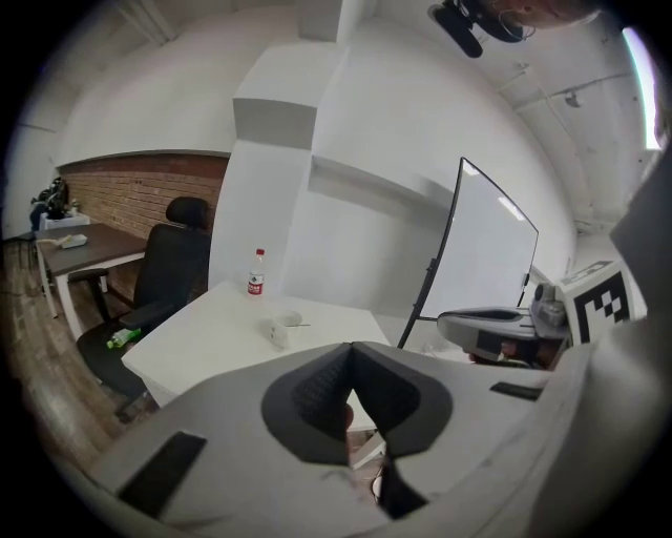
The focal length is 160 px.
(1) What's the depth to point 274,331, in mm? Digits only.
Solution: 417
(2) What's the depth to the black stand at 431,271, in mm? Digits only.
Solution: 695
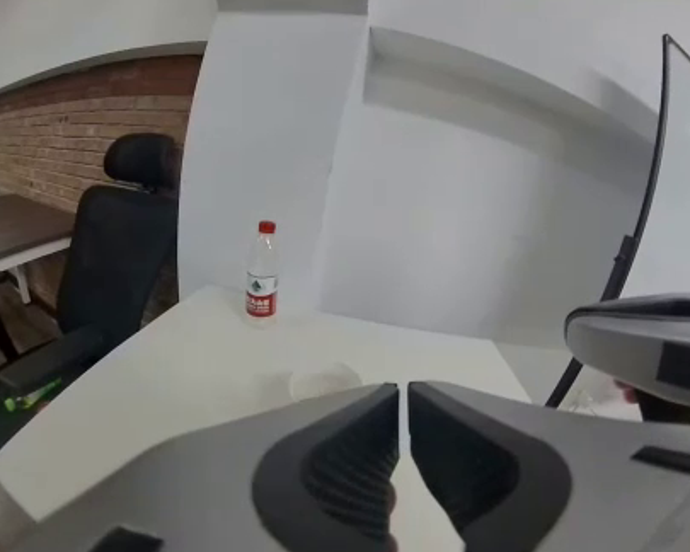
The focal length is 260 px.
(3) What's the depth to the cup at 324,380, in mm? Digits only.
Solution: 355
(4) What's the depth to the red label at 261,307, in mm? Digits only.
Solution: 508
